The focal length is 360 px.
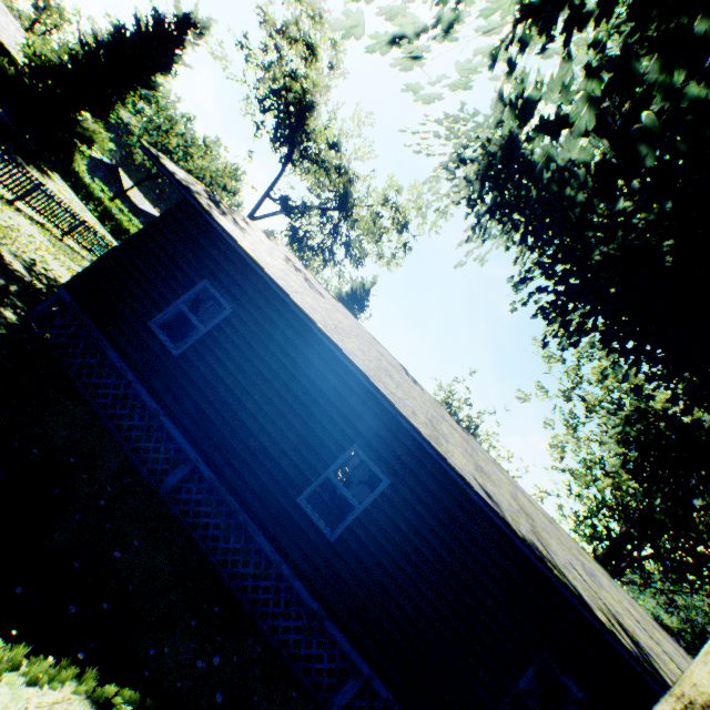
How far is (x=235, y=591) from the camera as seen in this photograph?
666 cm

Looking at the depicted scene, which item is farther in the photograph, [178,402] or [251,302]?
[251,302]

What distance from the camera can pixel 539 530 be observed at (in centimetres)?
762

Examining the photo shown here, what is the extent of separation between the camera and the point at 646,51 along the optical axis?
723cm

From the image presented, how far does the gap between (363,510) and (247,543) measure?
232 cm

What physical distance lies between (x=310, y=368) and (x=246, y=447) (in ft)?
6.76

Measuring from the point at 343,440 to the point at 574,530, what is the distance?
20414 millimetres

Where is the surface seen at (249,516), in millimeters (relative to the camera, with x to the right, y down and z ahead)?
(-2068, 3151, 6930)

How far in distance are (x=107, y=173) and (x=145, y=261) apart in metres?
91.7

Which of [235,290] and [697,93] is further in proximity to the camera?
[235,290]

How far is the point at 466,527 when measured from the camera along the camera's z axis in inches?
273

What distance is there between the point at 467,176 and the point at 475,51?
7.16ft

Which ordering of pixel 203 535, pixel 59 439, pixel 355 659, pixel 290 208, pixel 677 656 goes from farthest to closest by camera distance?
pixel 290 208, pixel 677 656, pixel 203 535, pixel 355 659, pixel 59 439

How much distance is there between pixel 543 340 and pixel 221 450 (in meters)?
8.00

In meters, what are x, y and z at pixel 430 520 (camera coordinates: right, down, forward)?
(1.49, 3.25, 6.96)

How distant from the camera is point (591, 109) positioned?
4785 mm

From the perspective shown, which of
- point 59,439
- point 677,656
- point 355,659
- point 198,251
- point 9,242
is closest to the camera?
point 59,439

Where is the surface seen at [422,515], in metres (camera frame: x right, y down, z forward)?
(1.32, 3.16, 6.99)

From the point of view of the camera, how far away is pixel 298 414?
7.43 metres

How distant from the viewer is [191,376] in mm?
7590

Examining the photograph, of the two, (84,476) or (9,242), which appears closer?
(84,476)

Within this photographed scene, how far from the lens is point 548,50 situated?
7008mm

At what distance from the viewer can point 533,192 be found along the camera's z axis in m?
9.80
